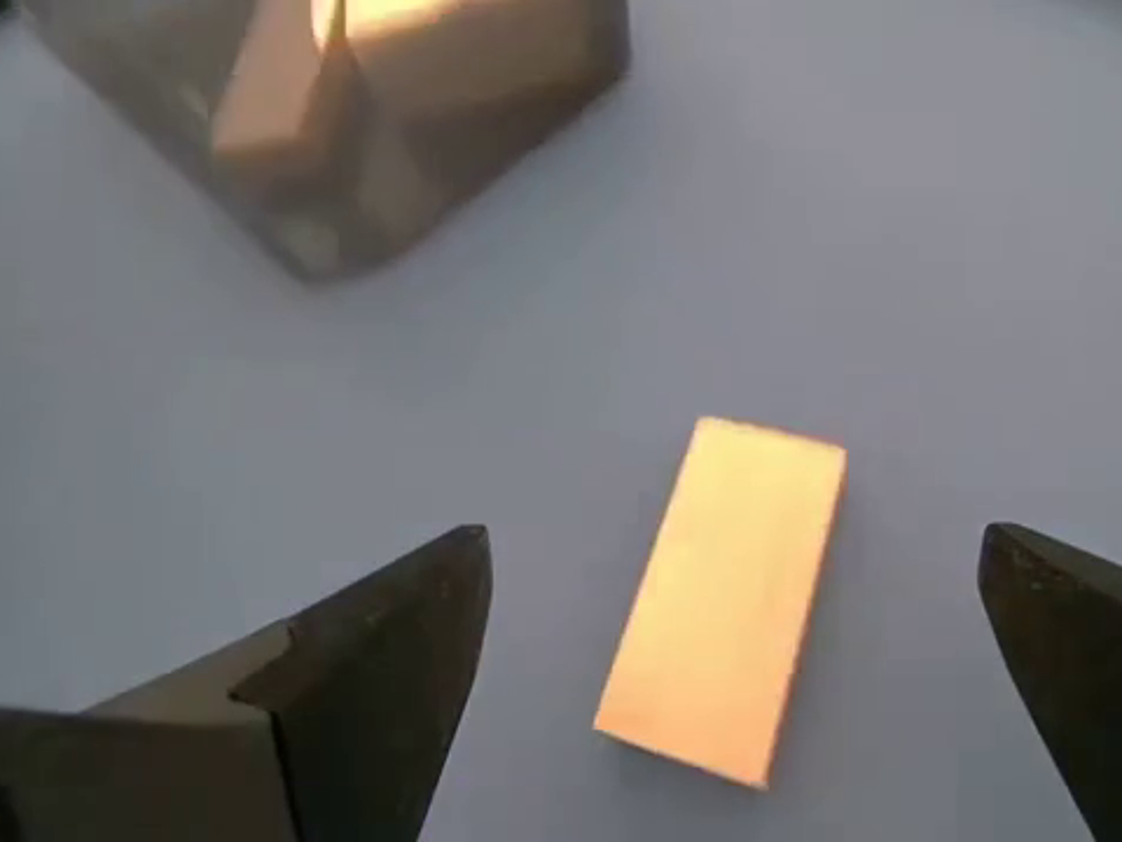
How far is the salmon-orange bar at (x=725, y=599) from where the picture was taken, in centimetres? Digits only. 13.0
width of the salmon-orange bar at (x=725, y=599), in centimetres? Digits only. 2.9
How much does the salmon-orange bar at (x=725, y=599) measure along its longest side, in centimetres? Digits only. 6.1
